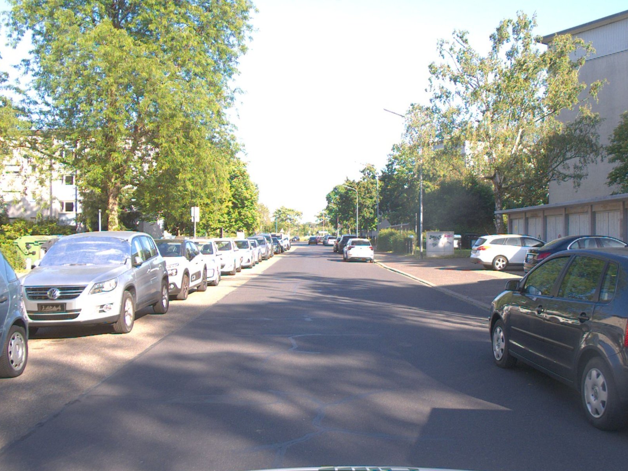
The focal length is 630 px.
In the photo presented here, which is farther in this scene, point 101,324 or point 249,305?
point 249,305

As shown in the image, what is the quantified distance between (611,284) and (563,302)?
0.66 metres

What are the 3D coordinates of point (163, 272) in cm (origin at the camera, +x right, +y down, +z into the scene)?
(-303, 72, 1291)

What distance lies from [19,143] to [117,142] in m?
7.50

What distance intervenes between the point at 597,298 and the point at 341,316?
6.99 meters

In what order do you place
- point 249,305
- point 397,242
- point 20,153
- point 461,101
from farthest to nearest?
point 397,242 → point 461,101 → point 20,153 → point 249,305

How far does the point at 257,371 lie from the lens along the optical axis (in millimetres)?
7222

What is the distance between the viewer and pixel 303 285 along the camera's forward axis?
2020cm

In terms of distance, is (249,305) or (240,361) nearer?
(240,361)

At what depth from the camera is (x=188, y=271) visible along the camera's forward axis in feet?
53.4

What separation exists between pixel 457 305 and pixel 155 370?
8379 millimetres

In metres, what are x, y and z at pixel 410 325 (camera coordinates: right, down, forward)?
(1.69, 1.49, 11.04)

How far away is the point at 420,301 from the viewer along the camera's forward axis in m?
15.0

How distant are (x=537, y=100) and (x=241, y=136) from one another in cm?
1958

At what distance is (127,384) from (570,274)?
15.4ft

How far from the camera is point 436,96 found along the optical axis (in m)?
42.7

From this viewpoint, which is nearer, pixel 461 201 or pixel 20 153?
pixel 20 153

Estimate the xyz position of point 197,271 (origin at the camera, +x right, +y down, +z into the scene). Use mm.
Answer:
(-3124, 919, 17157)

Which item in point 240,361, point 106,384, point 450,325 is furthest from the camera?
point 450,325

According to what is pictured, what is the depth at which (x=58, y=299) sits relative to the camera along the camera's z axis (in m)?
9.76

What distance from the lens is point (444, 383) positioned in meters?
6.65

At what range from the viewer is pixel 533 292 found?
22.7 feet

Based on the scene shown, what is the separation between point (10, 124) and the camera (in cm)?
3721
